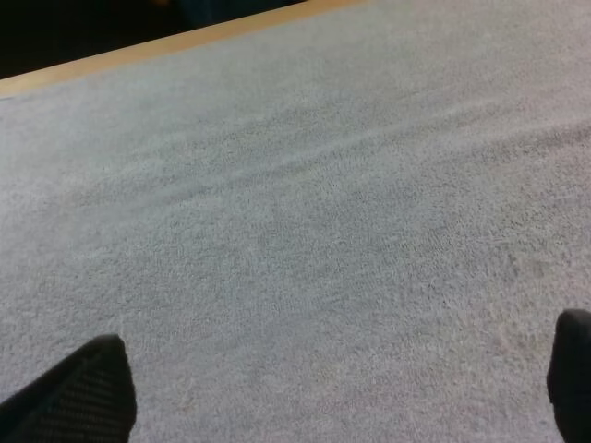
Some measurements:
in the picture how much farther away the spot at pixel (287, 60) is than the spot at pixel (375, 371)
about 28.8 centimeters

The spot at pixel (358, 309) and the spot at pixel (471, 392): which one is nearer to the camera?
the spot at pixel (471, 392)

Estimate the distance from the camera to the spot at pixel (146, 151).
about 56.0 centimeters

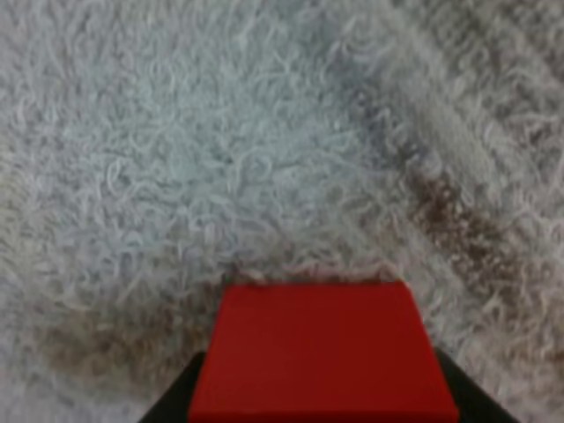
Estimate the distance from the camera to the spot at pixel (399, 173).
about 11.1 centimeters

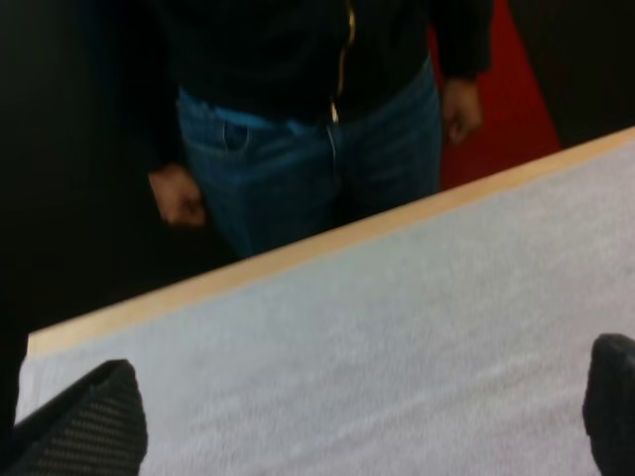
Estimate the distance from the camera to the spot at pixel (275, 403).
about 59.5 centimeters

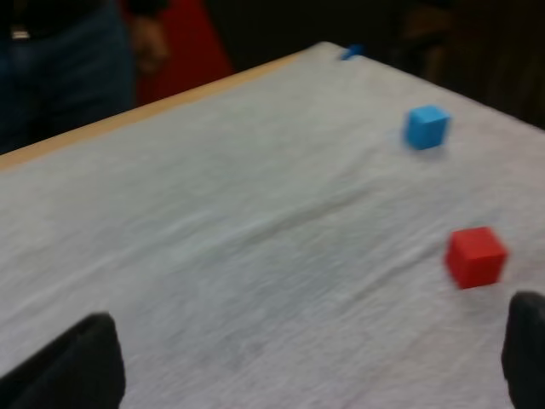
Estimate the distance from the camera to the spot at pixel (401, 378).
about 42.1 centimeters

